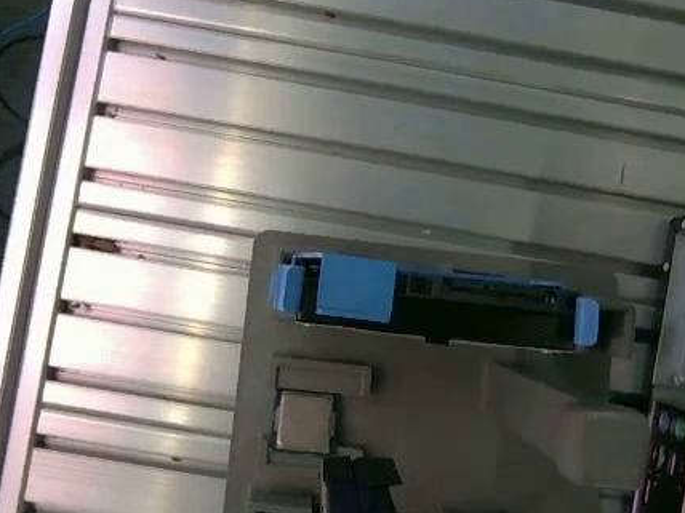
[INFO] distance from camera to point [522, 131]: 39.0 cm
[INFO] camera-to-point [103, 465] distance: 36.8 cm
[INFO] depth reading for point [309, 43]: 38.5 cm
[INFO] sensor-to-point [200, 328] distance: 37.3 cm
